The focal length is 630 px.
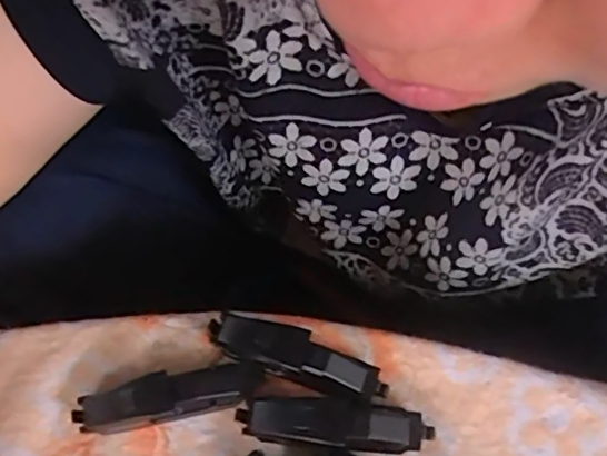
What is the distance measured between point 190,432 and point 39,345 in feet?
0.280

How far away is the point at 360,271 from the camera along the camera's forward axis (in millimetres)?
388

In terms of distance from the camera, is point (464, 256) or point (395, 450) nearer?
point (395, 450)

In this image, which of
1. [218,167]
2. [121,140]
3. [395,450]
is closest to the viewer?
[395,450]

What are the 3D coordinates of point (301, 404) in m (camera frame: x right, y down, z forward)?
(-0.001, 0.074, 0.262)

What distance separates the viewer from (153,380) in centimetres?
26.6

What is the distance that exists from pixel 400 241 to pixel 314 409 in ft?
0.444

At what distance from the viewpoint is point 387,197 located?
34.1 centimetres

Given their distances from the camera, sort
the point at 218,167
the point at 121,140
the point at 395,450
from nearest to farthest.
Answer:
1. the point at 395,450
2. the point at 218,167
3. the point at 121,140

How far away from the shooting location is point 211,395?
0.272 m

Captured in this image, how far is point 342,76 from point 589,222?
0.432ft

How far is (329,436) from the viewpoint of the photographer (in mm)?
256

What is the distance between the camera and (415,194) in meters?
0.340

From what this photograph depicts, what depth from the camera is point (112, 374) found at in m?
0.290

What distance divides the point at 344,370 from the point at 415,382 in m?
0.034

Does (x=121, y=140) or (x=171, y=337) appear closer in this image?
(x=171, y=337)

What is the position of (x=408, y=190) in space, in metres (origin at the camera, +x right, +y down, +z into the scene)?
(0.057, -0.020, 0.338)

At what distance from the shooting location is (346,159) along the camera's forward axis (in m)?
0.324

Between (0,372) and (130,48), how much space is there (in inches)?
6.37

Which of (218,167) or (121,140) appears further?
(121,140)

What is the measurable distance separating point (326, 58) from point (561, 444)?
0.647 feet

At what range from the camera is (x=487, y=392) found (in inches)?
10.90

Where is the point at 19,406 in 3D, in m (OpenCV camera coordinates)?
(-0.129, 0.081, 0.285)
